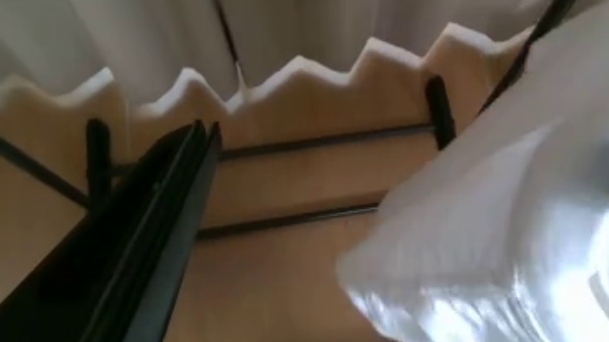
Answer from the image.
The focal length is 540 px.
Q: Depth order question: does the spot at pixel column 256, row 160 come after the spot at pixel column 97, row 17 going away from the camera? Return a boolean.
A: true
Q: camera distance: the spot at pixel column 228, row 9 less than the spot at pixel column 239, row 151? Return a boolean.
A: true
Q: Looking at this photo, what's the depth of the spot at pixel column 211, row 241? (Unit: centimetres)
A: 118 cm
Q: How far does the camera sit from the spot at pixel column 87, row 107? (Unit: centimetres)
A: 128 cm
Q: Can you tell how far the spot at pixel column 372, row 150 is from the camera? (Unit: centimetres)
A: 123 cm
